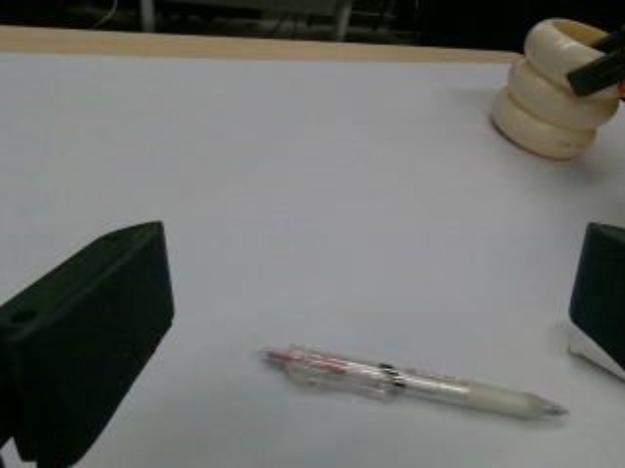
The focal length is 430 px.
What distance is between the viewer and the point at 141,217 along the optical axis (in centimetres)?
24.6

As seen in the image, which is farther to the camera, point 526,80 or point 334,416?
point 526,80

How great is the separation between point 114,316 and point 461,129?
1.276ft

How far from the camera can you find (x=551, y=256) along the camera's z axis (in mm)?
290

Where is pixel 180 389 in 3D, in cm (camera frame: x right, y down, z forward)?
(-5.5, 6.5, 18.1)

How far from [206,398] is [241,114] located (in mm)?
233

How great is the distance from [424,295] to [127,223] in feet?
0.563

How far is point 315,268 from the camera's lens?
243mm

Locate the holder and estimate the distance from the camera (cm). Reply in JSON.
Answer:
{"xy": [549, 108], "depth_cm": 35.8}

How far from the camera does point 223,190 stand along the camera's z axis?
275mm

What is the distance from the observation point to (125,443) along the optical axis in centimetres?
16.2

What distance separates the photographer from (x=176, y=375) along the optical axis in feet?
0.605

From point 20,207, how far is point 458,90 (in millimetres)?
418

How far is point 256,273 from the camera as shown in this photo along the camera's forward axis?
0.232 metres

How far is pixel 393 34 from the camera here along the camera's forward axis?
225.7 cm

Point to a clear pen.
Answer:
(409, 383)

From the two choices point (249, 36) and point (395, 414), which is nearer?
point (395, 414)

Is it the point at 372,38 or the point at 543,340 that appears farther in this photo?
the point at 372,38

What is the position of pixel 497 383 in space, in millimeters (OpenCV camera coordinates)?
(94, 76, 209)
